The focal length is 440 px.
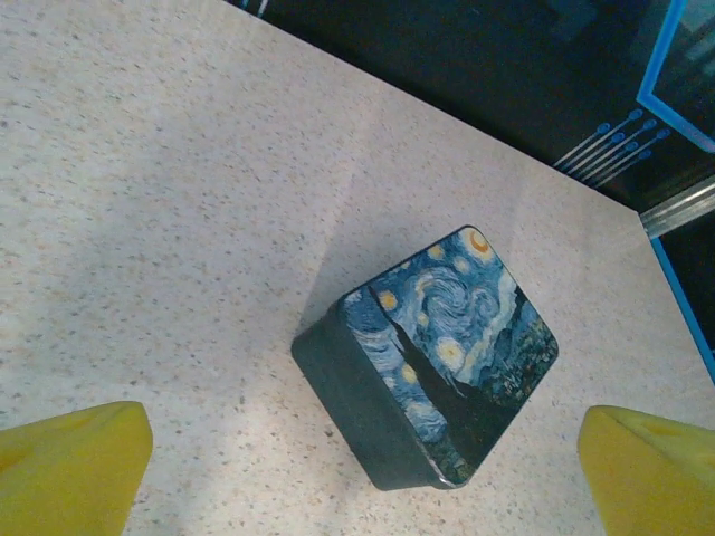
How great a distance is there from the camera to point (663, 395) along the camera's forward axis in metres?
0.550

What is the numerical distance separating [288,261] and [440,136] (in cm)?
31.0

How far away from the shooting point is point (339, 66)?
50.6 cm

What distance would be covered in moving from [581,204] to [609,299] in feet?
0.565

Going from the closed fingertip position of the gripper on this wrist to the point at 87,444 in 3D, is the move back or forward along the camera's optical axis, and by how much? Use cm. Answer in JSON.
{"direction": "back", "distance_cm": 2.0}

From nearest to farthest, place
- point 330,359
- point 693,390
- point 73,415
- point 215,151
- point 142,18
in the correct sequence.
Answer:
point 73,415 < point 330,359 < point 215,151 < point 142,18 < point 693,390

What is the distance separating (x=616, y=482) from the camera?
0.081 metres

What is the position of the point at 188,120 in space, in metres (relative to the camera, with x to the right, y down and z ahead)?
(-0.139, -0.121, 0.356)

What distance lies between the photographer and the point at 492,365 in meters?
0.299

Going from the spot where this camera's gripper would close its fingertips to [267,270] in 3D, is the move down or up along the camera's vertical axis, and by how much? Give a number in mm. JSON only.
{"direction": "up", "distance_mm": 32}

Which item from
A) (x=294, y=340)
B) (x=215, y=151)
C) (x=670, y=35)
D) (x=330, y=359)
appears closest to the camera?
(x=330, y=359)

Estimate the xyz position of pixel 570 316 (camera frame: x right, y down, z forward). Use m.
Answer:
(0.255, 0.059, 0.519)

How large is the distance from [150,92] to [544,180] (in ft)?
1.788

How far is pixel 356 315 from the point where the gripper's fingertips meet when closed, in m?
0.165

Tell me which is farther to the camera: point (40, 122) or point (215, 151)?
point (215, 151)

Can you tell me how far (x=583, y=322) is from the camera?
1.740 ft

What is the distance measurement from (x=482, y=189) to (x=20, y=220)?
1.530ft

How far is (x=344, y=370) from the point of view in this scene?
0.873 ft

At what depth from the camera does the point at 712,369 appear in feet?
2.226

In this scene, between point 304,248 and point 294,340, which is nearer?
point 294,340

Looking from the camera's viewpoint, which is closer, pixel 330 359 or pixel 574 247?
pixel 330 359

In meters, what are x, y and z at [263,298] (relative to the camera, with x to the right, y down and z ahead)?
(-0.069, 0.023, 0.316)

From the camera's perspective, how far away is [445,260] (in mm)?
324

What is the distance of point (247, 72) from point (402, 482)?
1.254ft

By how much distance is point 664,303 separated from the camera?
68.1cm

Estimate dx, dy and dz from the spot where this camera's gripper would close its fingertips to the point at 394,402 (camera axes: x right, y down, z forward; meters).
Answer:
(0.020, 0.042, 0.153)

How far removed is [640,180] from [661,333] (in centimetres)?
27.8
